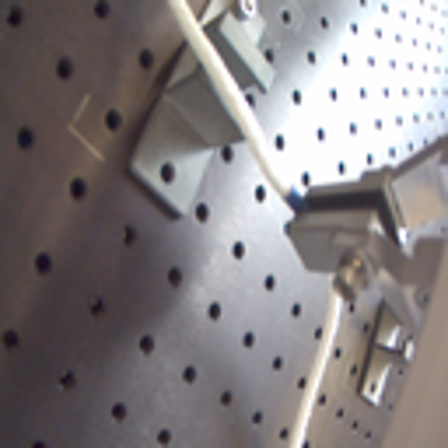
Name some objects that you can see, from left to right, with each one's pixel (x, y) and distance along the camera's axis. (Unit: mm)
- gray metal bracket: [187, 124], 149 mm
- gray metal bracket: [386, 351], 235 mm

